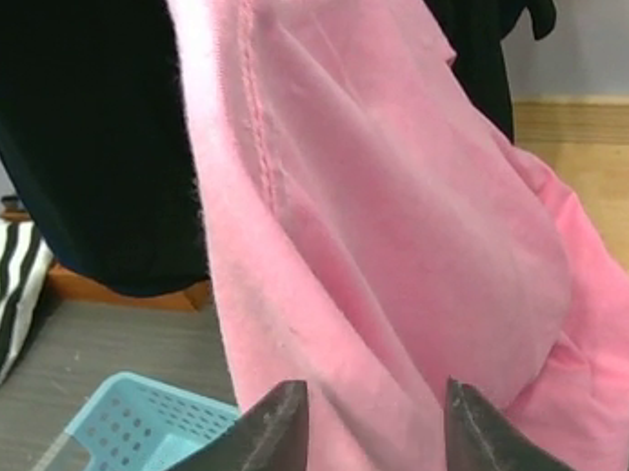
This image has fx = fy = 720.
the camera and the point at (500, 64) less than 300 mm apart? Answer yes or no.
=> No
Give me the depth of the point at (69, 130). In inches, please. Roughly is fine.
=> Roughly 17 in
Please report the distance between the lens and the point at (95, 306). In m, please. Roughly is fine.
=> Roughly 0.81 m
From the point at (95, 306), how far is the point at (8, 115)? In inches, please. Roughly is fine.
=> Roughly 17 in
